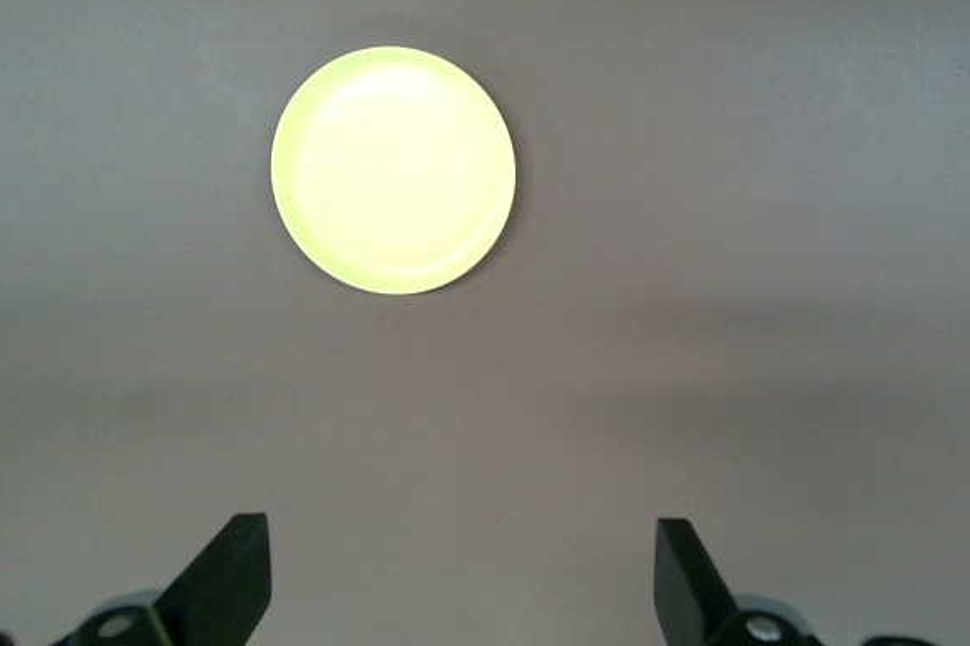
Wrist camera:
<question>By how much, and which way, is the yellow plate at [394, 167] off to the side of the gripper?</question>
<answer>Roughly 8 centimetres left for the yellow plate at [394, 167].</answer>
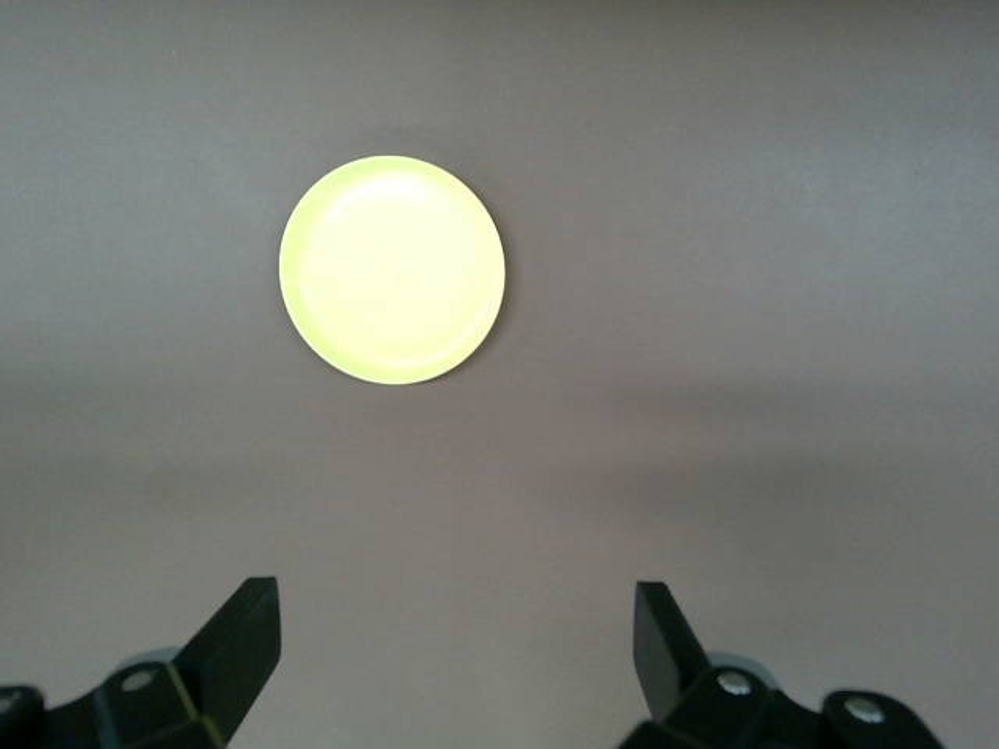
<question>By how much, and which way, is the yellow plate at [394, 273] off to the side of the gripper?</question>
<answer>Roughly 8 centimetres left for the yellow plate at [394, 273].</answer>
